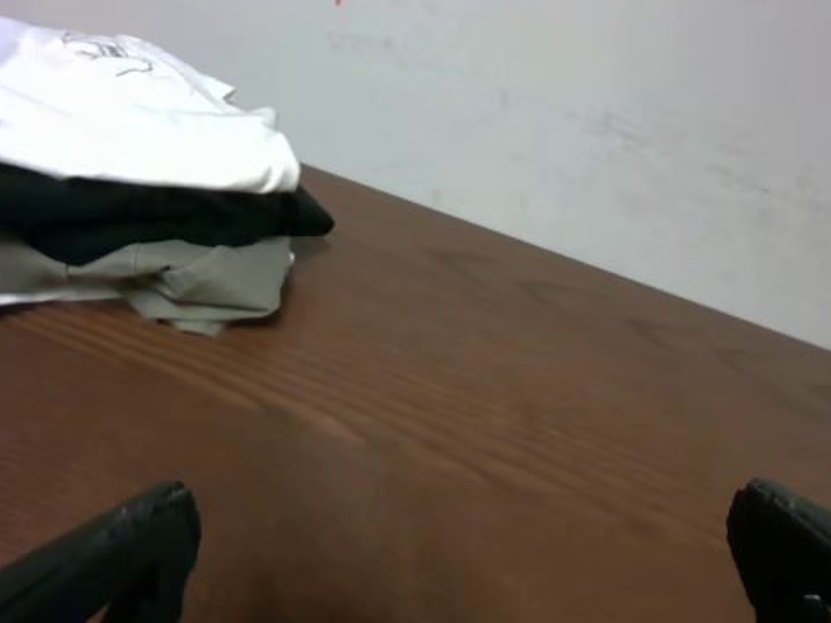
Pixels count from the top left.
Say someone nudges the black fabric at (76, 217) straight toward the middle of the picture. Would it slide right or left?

right

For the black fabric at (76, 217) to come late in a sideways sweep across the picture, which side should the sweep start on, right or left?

right

